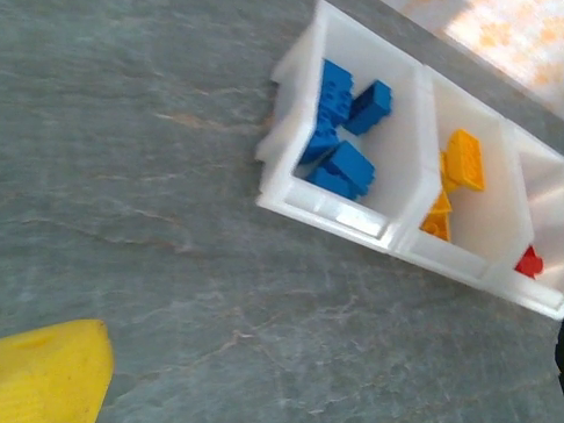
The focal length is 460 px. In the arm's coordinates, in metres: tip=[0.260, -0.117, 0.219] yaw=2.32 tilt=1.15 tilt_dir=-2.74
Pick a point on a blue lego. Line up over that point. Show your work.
Blue lego: pixel (322, 177)
Where the gripper would land: (92, 416)
Offset right in the picture: about 0.118 m
Offset up in the picture: about 0.172 m
Picture right, in the arm's axes = (cos(yaw), sin(yaw)) = (cos(2.32), sin(2.32)) = (-0.681, 0.732)
Picture up, in the arm's axes = (-sin(yaw), cos(yaw)) = (-0.732, -0.681)
Move = offset right * picture right + offset up * picture up = 0.118 * (-0.681, 0.732) + 0.172 * (-0.732, -0.681) = (-0.206, -0.031) m
New position = tip + move = (0.260, -0.117) + (-0.206, -0.031) = (0.054, -0.148) m
Distance to move = sqrt((-0.206)^2 + (-0.031)^2) = 0.208 m
Lined up before moving (within 0.02 m)? 0.208 >= 0.02, so no
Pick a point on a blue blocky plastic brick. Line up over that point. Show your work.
Blue blocky plastic brick: pixel (373, 106)
Where the gripper would land: (92, 416)
Offset right in the picture: about 0.163 m
Offset up in the picture: about 0.258 m
Picture right, in the arm's axes = (cos(yaw), sin(yaw)) = (cos(2.32), sin(2.32)) = (-0.681, 0.732)
Picture up, in the arm's axes = (-sin(yaw), cos(yaw)) = (-0.732, -0.681)
Move = offset right * picture right + offset up * picture up = 0.163 * (-0.681, 0.732) + 0.258 * (-0.732, -0.681) = (-0.300, -0.056) m
New position = tip + move = (0.260, -0.117) + (-0.300, -0.056) = (-0.040, -0.173) m
Distance to move = sqrt((-0.300)^2 + (-0.056)^2) = 0.305 m
Lined up before moving (within 0.02 m)? 0.305 >= 0.02, so no
